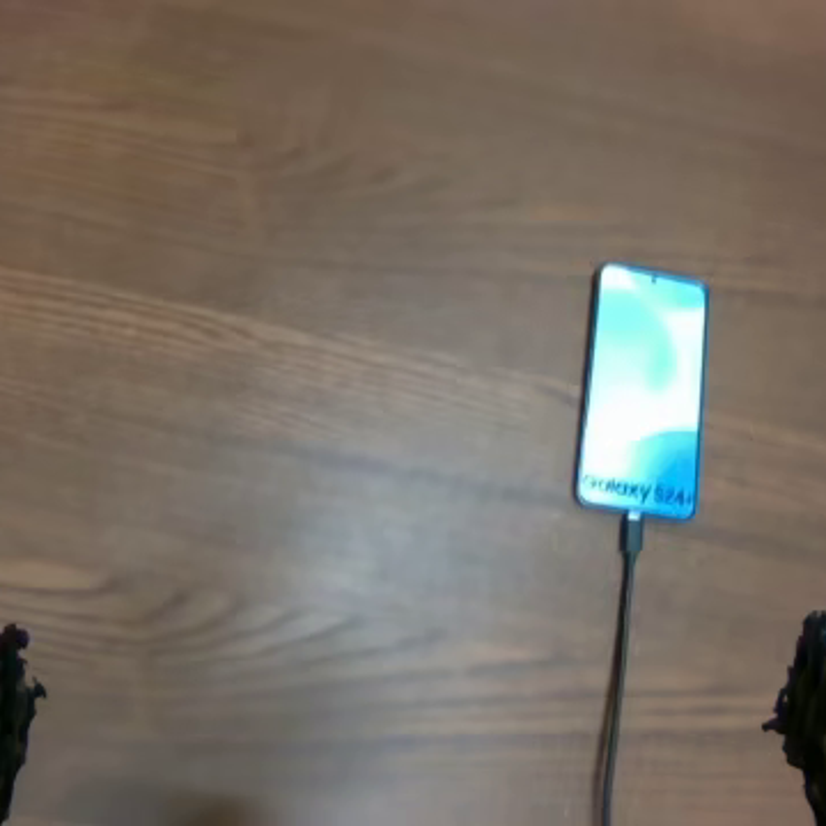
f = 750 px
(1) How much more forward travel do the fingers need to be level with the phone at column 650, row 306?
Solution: Approximately 38.9 cm
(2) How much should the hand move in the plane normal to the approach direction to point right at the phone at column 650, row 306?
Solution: Right: 16.9 cm; down: 7.6 cm
